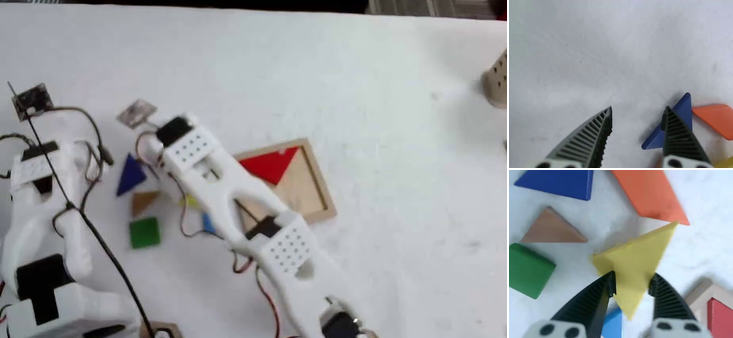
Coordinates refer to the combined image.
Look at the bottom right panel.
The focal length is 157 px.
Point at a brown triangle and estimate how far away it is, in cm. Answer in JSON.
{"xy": [551, 227], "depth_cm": 9.4}
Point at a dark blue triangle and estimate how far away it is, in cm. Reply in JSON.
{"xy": [562, 180], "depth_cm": 7.6}
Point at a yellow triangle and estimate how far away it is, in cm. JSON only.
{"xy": [638, 257], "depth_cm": 8.5}
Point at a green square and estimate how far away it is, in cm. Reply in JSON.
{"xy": [528, 270], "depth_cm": 10.4}
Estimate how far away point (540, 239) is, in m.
0.098
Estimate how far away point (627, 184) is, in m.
0.080
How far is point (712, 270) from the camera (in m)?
0.104
